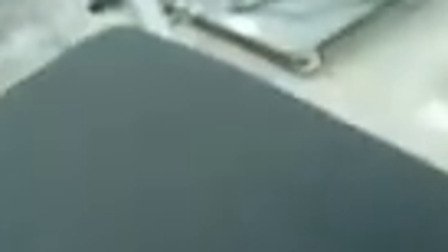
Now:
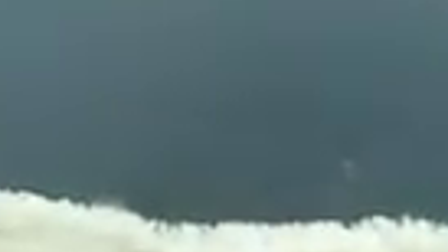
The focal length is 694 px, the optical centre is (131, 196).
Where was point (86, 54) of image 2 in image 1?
out of view
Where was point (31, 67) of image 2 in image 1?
out of view
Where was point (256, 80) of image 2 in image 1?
out of view
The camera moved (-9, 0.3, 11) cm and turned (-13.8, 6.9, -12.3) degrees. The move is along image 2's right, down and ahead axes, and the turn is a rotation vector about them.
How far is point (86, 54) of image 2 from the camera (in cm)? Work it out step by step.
Same point in image 1: out of view, so can't triangulate
Depth by eye ≈ 31.2 cm
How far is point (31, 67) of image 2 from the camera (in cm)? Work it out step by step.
Same point in image 1: out of view, so can't triangulate
Depth by eye ≈ 31.4 cm
